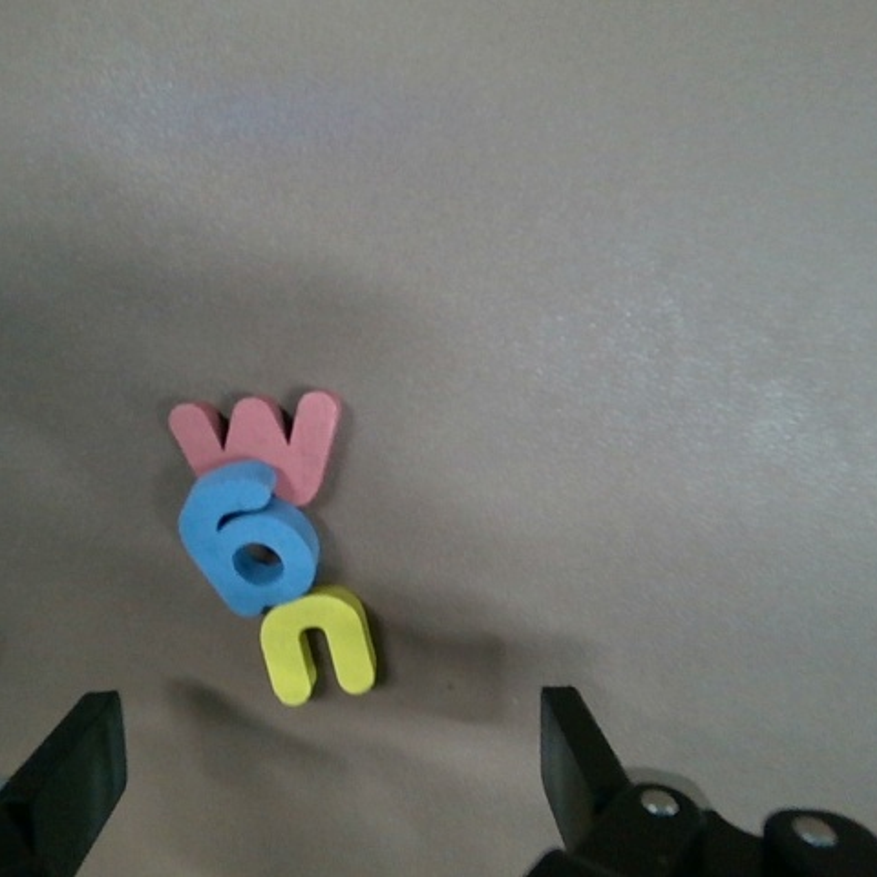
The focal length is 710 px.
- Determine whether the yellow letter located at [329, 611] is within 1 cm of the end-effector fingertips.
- no
